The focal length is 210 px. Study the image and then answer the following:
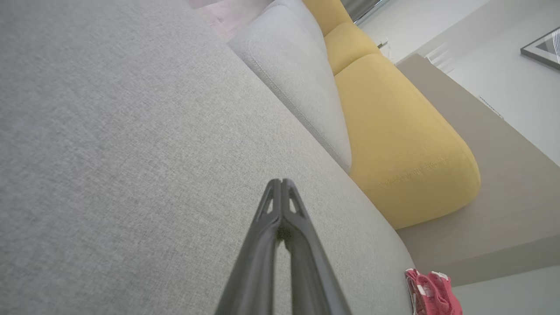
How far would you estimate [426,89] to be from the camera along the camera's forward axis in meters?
1.296

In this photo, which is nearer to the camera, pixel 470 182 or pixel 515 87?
pixel 470 182

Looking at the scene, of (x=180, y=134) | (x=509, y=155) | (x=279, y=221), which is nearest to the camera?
(x=279, y=221)

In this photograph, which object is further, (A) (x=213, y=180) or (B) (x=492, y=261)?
(B) (x=492, y=261)

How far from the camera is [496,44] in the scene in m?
1.439

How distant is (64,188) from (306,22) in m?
1.807

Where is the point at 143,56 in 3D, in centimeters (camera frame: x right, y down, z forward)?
(-13.4, -10.8, 20.4)

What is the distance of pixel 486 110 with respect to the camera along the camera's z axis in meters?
0.944

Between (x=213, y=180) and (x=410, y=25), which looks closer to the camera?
(x=213, y=180)

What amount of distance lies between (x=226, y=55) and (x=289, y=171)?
21.9 cm

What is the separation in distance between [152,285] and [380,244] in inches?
17.31

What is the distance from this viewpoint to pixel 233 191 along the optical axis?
0.210 metres

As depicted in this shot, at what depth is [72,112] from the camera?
13.7 centimetres

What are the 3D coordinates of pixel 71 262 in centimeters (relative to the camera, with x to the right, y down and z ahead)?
(-11.2, 5.2, 10.9)

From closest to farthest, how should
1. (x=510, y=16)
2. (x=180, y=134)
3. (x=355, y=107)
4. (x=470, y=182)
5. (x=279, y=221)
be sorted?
(x=279, y=221)
(x=180, y=134)
(x=470, y=182)
(x=355, y=107)
(x=510, y=16)

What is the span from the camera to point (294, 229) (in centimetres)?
7.4

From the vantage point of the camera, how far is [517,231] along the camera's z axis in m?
0.627

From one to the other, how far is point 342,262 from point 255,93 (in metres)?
0.289

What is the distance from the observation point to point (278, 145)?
1.031ft

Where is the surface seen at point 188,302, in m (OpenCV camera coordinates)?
(-0.063, 0.093, 0.143)

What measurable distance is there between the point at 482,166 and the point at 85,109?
1.146 meters

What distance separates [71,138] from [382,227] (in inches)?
23.06

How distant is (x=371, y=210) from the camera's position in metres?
0.527
